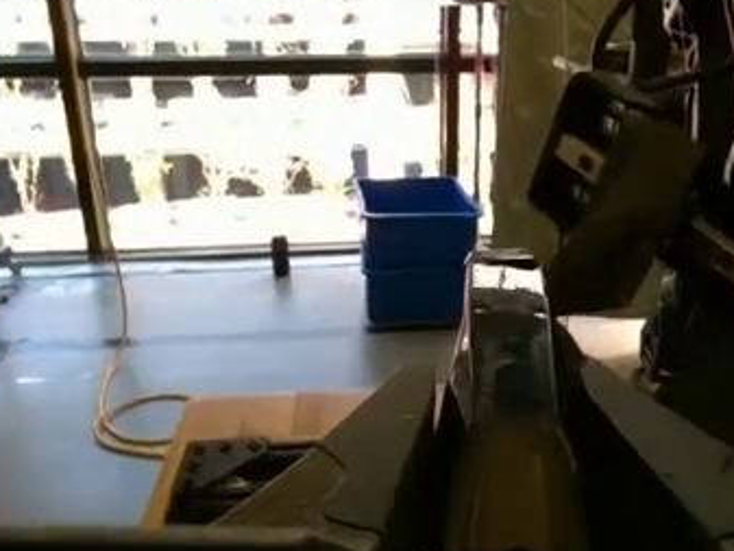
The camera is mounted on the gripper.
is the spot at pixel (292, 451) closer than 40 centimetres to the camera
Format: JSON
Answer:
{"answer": false}
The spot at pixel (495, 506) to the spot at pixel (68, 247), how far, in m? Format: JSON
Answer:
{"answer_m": 3.244}
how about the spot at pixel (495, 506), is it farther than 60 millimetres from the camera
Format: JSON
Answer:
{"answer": true}
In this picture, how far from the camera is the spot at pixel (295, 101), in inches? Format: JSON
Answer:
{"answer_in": 114.8}
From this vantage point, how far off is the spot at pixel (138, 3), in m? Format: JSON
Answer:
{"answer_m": 2.803}
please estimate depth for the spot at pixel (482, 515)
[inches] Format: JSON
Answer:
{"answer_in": 3.6}
